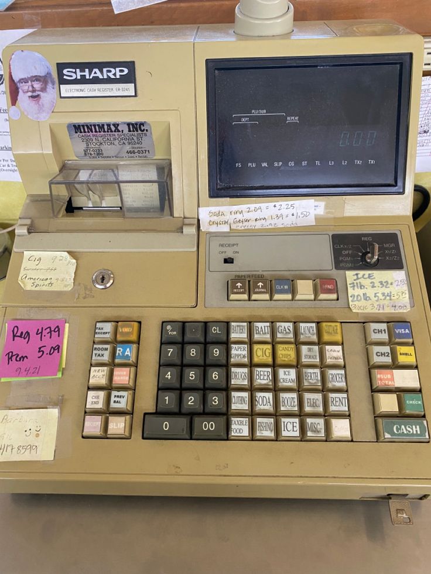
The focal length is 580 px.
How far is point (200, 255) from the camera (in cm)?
54.7
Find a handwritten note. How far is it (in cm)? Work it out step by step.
Location: (257, 216)
Endpoints: (200, 219), (314, 212)
Size in the image = √((314 − 200)² + (219 − 212)²) = 114 px
Actual size ≈ 11.0 cm
Distance = focal length × actual size ÷ size in the image = 580 × 11.0 ÷ 114 = 56.0 cm
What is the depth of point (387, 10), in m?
0.60
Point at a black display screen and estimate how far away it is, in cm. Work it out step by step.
Location: (307, 126)
Endpoints: (208, 131), (407, 119)
Size in the image = √((407 − 208)² + (131 − 119)²) = 199 px
Actual size ≈ 18.4 cm
Distance = focal length × actual size ÷ size in the image = 580 × 18.4 ÷ 199 = 53.6 cm
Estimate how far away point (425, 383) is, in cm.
48.1
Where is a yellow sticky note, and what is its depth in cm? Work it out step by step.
Location: (378, 291)
Endpoints: (347, 288), (408, 295)
Size in the image = √((408 − 347)² + (295 − 288)²) = 61 px
Actual size ≈ 5.5 cm
Distance = focal length × actual size ÷ size in the image = 580 × 5.5 ÷ 61 = 52.3 cm
